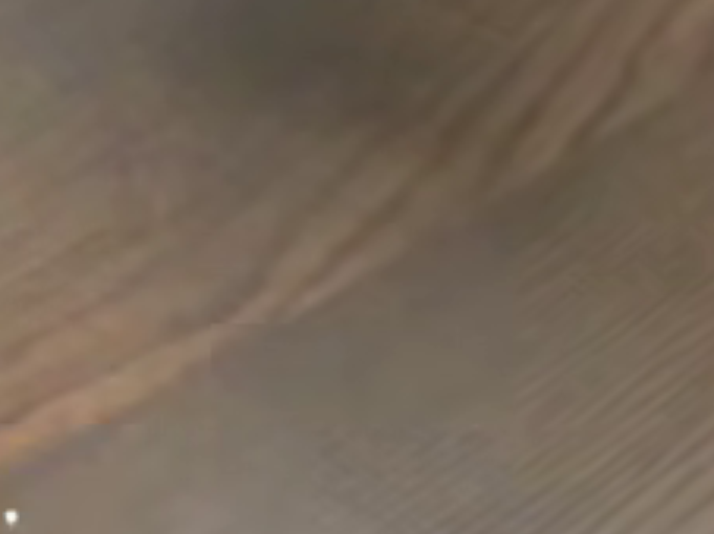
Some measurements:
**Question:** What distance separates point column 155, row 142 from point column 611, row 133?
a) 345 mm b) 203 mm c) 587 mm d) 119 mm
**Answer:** b

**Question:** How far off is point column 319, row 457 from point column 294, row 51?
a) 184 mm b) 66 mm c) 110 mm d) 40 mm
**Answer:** a

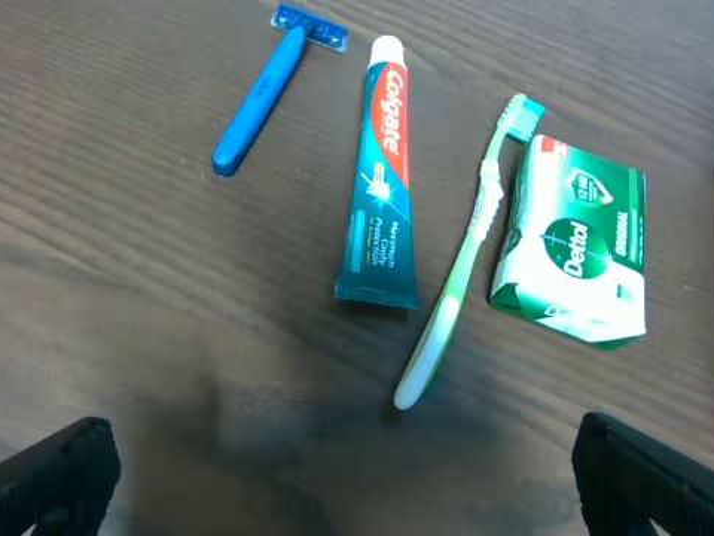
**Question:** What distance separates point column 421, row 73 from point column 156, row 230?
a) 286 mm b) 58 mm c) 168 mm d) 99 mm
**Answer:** c

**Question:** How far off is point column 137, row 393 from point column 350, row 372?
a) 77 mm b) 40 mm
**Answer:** a

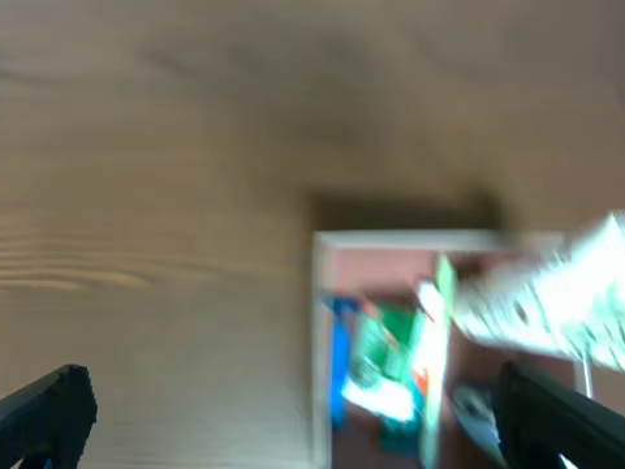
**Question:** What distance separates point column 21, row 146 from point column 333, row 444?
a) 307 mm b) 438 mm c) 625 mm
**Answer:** b

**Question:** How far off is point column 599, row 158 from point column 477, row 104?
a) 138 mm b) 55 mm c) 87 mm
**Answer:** a

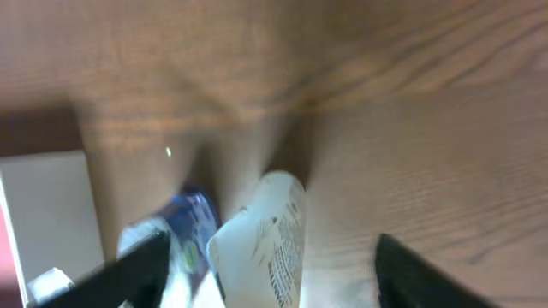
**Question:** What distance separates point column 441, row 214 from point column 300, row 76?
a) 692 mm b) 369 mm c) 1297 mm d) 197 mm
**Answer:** d

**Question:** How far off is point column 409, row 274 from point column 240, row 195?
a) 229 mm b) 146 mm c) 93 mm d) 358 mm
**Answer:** a

